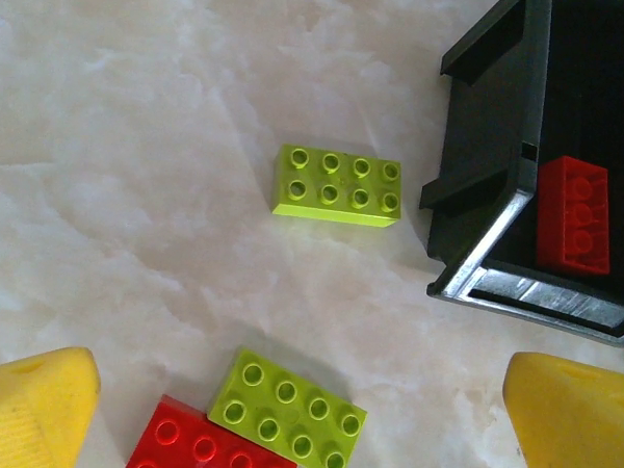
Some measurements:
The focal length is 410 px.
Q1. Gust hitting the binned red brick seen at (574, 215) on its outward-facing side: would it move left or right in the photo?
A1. left

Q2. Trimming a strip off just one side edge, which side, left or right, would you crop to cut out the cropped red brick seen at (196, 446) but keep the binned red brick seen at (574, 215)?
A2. left

